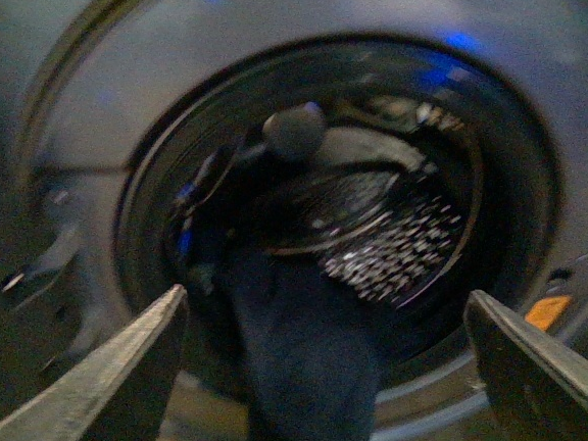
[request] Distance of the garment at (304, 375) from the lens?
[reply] around 17.2 in
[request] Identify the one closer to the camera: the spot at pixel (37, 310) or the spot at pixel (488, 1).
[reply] the spot at pixel (488, 1)
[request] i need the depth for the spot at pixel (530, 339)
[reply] around 3.1 in
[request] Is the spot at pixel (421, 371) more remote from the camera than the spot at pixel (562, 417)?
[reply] yes
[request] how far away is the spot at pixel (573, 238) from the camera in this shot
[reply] around 13.8 in
